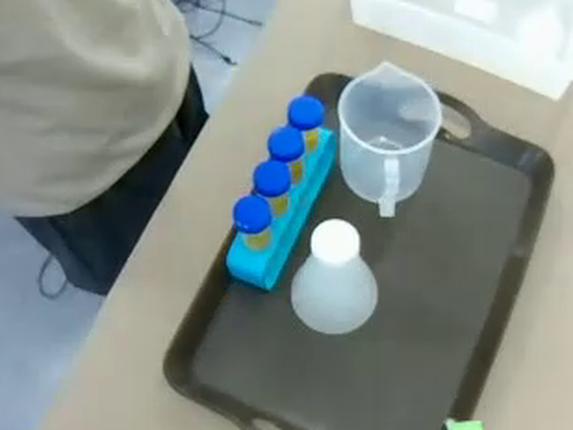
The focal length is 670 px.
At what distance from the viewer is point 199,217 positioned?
0.716 metres

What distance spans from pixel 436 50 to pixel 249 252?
356mm

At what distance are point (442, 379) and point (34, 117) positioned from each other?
48.3 cm

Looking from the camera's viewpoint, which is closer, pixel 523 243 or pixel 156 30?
pixel 523 243

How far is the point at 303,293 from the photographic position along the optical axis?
1.994 feet

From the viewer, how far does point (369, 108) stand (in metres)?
0.673

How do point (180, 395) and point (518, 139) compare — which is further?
point (518, 139)

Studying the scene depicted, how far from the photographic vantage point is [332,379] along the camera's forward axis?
633mm

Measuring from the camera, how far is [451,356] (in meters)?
0.635

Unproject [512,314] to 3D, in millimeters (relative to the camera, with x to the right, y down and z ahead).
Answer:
(231, 96, 654)

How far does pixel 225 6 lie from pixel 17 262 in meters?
0.984

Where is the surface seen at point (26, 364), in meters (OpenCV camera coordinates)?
(-0.657, 0.378, 1.596)

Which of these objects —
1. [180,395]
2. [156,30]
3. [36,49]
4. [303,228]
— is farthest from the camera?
[156,30]

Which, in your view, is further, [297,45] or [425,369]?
[297,45]

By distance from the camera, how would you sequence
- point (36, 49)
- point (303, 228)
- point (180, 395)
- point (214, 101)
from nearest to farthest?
point (36, 49), point (180, 395), point (303, 228), point (214, 101)

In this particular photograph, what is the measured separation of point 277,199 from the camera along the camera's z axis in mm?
629

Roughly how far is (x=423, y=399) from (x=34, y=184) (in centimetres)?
47.9

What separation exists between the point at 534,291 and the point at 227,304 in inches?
12.50

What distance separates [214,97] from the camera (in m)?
1.862

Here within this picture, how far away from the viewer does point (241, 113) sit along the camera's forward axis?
0.770 meters

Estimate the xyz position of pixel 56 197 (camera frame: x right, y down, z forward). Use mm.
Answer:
(-264, -23, 745)

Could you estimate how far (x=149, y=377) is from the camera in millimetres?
646

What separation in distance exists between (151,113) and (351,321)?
0.340 meters
